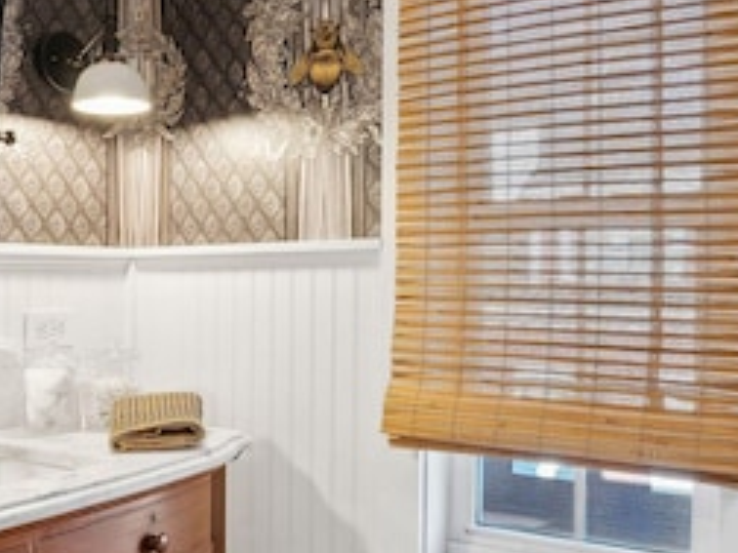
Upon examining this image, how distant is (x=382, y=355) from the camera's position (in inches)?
81.4

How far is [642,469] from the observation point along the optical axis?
169cm

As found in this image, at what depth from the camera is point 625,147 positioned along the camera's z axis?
5.75 feet

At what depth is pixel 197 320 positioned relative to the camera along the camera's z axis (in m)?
2.38

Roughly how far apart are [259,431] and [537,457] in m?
0.78

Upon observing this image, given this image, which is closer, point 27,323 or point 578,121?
point 578,121

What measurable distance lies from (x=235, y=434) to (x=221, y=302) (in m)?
0.43

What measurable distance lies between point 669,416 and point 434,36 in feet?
3.08

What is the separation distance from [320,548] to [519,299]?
0.81 meters

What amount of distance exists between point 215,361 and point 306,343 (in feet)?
0.99

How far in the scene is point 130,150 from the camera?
2.49 meters

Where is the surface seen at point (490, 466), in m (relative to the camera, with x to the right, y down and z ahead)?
(0.28, 0.45, 2.10)

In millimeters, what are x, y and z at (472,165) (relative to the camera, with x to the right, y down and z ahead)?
(219, -235, 1929)

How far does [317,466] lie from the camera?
7.17ft

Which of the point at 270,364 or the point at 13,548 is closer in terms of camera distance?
the point at 13,548

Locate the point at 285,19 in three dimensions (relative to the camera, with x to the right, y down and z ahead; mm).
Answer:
(-210, -639, 2248)

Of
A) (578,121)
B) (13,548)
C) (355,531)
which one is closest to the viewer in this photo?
(13,548)

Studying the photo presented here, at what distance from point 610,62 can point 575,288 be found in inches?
17.4

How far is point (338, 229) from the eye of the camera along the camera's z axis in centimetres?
216

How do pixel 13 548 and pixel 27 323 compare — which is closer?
pixel 13 548

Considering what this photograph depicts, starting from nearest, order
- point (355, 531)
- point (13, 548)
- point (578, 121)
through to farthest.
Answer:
1. point (13, 548)
2. point (578, 121)
3. point (355, 531)

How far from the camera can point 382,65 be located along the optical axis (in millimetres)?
2097

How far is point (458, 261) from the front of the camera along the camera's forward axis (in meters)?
1.94
